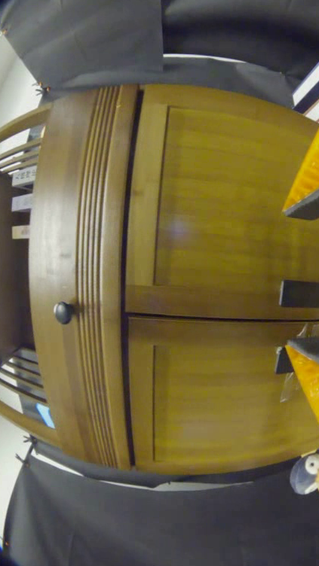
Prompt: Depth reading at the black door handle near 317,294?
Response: about 207 mm

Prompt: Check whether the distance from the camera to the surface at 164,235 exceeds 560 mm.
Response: nope

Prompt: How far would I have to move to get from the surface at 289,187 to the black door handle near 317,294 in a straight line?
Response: about 129 mm

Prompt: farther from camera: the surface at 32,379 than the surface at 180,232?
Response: yep

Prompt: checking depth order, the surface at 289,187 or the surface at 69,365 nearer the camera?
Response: the surface at 289,187

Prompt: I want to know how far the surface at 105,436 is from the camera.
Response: about 298 mm

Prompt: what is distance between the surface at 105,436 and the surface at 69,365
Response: about 122 mm

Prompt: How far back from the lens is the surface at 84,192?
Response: about 253 mm

